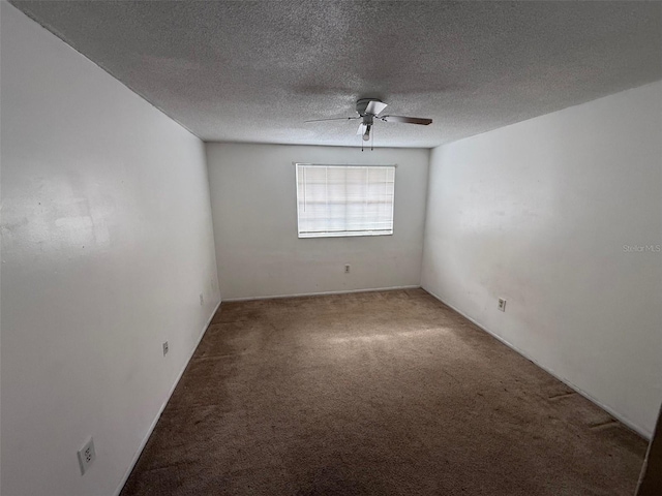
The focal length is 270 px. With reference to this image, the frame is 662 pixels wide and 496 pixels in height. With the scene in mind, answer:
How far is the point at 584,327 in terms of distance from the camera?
6.74 ft

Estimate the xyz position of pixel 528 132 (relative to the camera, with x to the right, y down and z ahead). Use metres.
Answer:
(1.79, -1.05, 2.44)

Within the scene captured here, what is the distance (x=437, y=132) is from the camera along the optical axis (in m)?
2.97

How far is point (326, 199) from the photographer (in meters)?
3.92

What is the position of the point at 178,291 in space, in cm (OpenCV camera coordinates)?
(-134, 38, 234)

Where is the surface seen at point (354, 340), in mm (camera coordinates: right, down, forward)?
(253, 1005, 2906)

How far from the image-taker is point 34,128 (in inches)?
39.5

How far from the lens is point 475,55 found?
1.28 meters

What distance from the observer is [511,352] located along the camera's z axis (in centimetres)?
267

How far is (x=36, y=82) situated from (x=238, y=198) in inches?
104

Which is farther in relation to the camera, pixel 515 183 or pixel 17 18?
pixel 515 183

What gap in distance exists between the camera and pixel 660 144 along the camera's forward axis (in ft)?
5.20

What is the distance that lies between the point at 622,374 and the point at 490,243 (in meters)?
1.49

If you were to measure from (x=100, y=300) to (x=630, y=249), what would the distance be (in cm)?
316

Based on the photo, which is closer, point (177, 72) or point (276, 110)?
point (177, 72)

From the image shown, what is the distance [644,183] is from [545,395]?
64.8 inches

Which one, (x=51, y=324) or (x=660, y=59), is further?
(x=660, y=59)

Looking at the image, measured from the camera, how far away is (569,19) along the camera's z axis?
1.01 metres

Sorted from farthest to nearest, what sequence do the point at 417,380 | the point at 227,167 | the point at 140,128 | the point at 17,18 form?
1. the point at 227,167
2. the point at 417,380
3. the point at 140,128
4. the point at 17,18

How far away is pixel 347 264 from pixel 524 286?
89.5 inches

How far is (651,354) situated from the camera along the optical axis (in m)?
1.68

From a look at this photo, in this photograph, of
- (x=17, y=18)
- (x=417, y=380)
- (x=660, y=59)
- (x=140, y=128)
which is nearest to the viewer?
(x=17, y=18)

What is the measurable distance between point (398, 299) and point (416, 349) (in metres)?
1.31
